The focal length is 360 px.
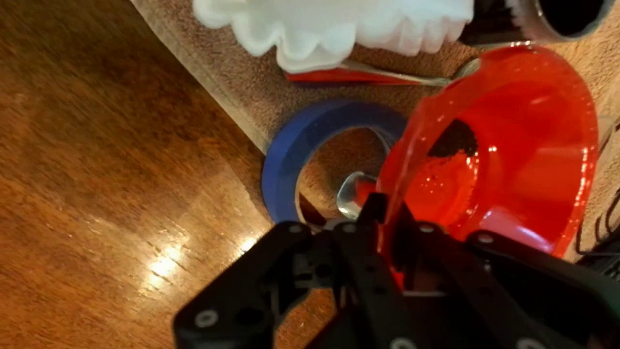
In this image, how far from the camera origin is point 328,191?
0.243 meters

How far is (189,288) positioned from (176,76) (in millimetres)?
130

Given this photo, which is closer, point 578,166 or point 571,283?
point 571,283

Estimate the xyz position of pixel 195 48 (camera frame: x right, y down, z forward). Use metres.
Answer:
(-0.062, -0.067, 0.187)

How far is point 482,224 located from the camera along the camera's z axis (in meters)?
0.222

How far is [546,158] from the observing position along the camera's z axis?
201mm

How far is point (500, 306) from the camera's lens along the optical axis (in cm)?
8.1

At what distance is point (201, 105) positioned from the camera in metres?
0.200

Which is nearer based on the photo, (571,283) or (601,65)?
(571,283)

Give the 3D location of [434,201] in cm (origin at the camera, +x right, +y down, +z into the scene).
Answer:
(7.3, 1.5, 21.4)

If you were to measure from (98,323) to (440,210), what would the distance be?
213mm

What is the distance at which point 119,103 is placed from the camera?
0.183 metres

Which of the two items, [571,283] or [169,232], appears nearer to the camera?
[571,283]

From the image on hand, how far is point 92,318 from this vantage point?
20.5 centimetres

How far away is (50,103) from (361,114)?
0.522 feet

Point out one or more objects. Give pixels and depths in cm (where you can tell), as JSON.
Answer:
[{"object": "bowl", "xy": [532, 159], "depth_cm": 20.5}, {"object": "tape ring", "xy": [285, 165]}]

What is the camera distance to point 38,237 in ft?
0.602

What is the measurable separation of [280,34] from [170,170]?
0.335 ft
